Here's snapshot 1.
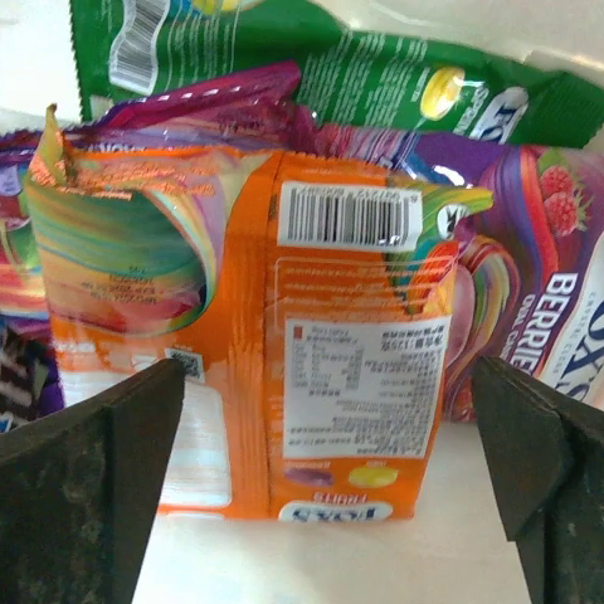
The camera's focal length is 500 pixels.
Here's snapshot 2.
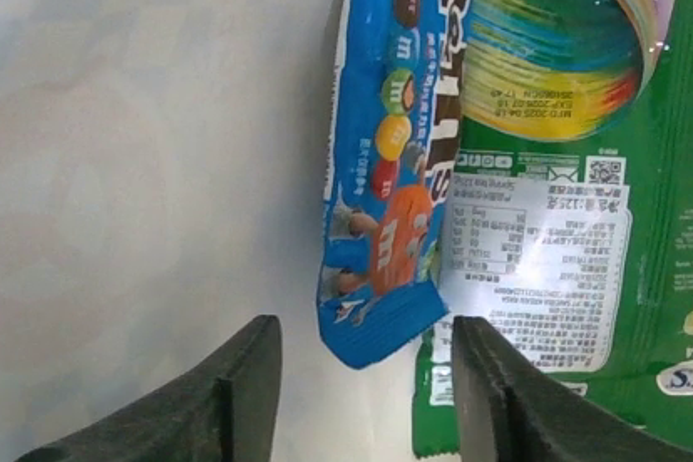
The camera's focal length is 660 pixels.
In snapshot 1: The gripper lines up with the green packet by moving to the left.
